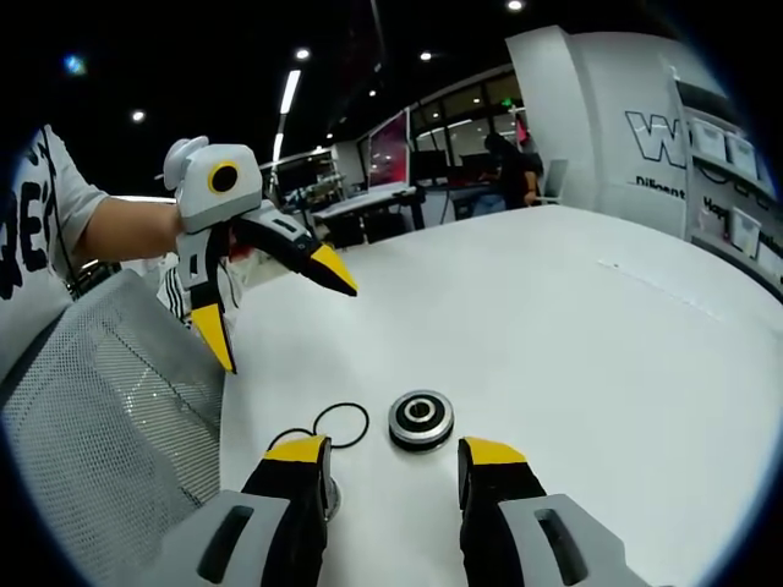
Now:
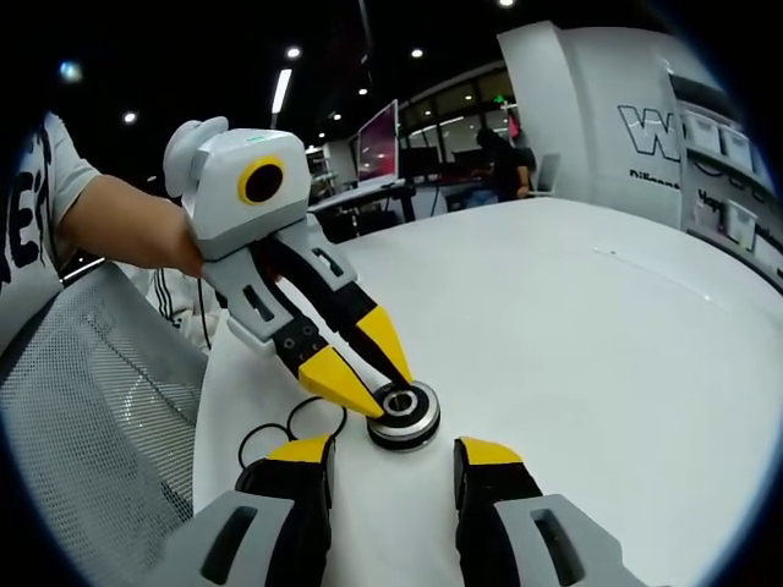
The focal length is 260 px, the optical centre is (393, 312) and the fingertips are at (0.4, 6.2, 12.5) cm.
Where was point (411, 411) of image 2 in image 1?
[429, 418]
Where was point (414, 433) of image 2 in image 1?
[432, 437]
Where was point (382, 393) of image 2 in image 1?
[403, 401]
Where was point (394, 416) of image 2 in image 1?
[414, 422]
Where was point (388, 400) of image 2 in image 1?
[409, 407]
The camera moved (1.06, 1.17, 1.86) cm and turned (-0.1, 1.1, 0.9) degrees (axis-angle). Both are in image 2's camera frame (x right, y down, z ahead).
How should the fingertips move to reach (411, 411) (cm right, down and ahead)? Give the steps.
In image 1: (429, 418)
Lens distortion: too large to triangulate
Depth: about 13.1 cm
Right of the camera: about 1.0 cm
Down from the camera: about 5.3 cm
From the fingertips = (right, down, depth) - fingertips = (1.0, 5.3, 13.1) - (0.4, 6.2, 12.5) = (0.6, -0.9, 0.6) cm
Would the fingertips close on that exact spot? maybe
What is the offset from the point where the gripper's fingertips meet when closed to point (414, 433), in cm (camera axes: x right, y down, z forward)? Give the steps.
In image 1: (432, 437)
Lens distortion: too large to triangulate
Depth: about 12.3 cm
Right of the camera: about 1.1 cm
Down from the camera: about 6.3 cm
From the fingertips = (right, down, depth) - fingertips = (1.1, 6.3, 12.3) - (0.4, 6.2, 12.5) = (0.7, 0.1, -0.2) cm
Would the fingertips close on that exact spot? yes
